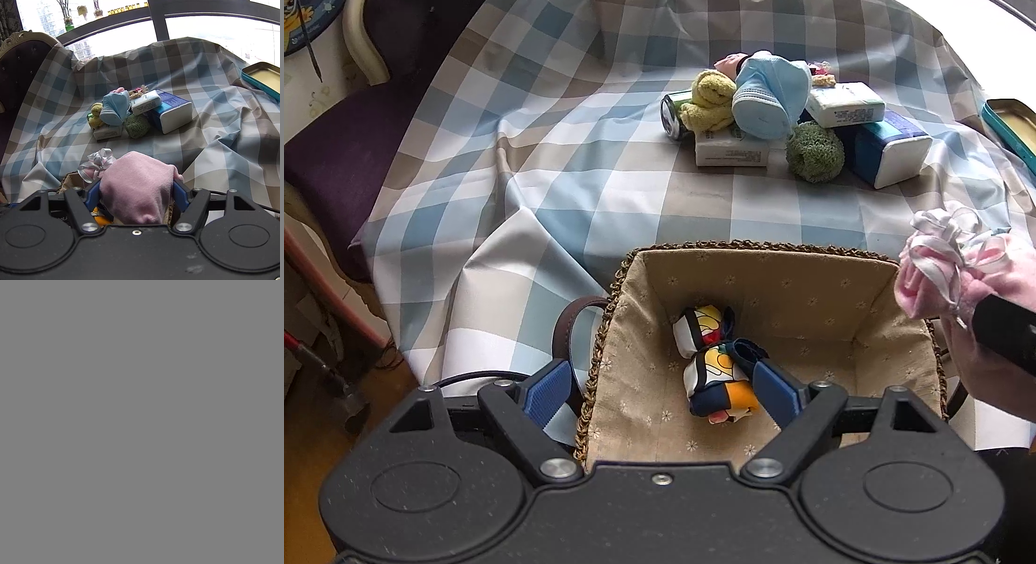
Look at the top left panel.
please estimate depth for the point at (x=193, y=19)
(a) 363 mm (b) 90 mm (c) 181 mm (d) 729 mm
d
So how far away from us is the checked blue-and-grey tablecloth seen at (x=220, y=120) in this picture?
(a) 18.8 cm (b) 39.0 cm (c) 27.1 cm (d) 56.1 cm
b
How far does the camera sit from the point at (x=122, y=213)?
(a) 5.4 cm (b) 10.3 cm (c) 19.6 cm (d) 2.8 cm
b
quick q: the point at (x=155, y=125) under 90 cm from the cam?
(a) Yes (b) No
a
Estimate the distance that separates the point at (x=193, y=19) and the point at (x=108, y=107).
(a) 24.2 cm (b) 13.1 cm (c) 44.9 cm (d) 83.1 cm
d
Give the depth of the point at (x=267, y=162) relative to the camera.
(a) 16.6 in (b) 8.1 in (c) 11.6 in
c
